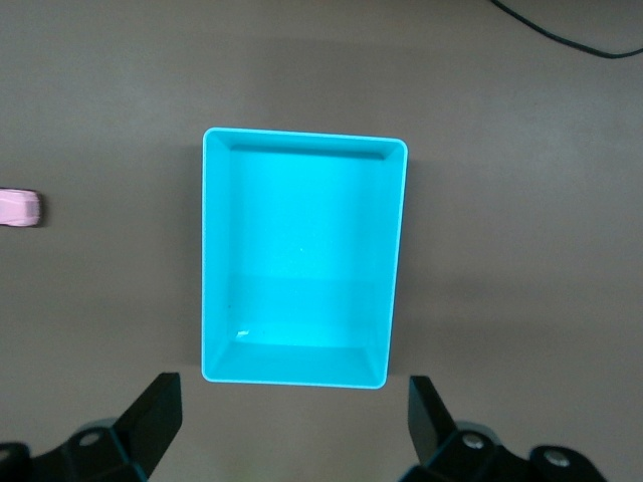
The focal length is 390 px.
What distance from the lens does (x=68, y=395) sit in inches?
23.23

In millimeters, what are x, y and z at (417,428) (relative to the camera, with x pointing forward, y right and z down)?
(134, 32, 65)

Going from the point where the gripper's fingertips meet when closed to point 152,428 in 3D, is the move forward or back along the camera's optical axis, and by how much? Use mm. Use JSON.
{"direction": "back", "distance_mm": 39}

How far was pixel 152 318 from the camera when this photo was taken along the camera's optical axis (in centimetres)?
57.2

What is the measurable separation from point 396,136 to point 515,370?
1.303 feet

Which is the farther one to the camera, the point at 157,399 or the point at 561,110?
the point at 561,110

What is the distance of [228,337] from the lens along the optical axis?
1.876 feet

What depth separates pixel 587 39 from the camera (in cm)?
52.1

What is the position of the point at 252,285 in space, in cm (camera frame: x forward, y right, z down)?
(56.4, -10.3, 6.2)

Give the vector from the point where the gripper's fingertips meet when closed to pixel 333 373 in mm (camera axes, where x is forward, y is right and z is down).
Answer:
(347, 23, 112)

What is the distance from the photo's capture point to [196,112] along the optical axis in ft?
1.736

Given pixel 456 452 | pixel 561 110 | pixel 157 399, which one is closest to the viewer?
pixel 456 452

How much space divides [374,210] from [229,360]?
28.8cm

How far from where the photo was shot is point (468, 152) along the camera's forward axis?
542mm

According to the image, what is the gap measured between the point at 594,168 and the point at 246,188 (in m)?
0.492

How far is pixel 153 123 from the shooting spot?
0.530 meters

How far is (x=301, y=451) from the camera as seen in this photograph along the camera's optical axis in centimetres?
60.9

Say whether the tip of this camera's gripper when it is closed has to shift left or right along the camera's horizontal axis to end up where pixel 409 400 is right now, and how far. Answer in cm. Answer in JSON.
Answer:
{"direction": "right", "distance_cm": 4.3}

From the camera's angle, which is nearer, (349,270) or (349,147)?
(349,147)

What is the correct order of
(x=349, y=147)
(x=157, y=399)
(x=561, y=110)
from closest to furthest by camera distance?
1. (x=157, y=399)
2. (x=349, y=147)
3. (x=561, y=110)

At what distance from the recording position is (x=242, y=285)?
0.564 meters

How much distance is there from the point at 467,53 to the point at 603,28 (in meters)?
0.185

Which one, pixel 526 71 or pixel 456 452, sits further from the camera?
pixel 526 71

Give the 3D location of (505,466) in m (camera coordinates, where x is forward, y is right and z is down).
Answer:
(0.101, 0.048, 0.059)

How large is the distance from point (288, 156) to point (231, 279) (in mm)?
194

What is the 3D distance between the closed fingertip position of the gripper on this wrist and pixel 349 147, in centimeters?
38.4

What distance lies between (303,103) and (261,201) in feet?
0.476
